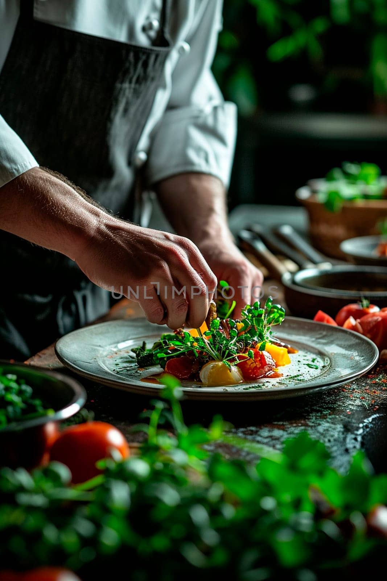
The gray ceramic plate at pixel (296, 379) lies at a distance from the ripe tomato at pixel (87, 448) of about 11.1 inches.
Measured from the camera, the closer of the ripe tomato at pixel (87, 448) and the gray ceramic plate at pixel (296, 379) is the ripe tomato.
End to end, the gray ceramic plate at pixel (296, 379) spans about 12.6 inches.
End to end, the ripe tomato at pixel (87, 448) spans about 2.2 inches.
